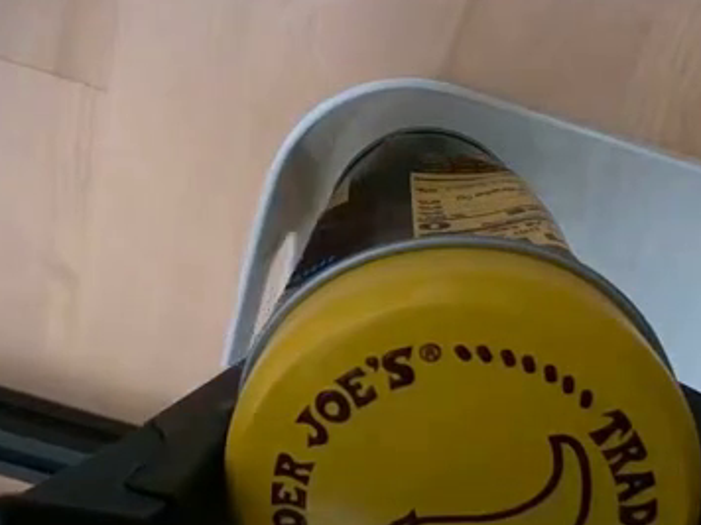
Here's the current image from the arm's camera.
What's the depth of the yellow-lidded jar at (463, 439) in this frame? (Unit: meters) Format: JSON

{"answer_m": 0.060}

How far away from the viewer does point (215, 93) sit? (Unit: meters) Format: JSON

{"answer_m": 0.184}

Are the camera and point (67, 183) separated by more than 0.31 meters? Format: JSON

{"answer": false}

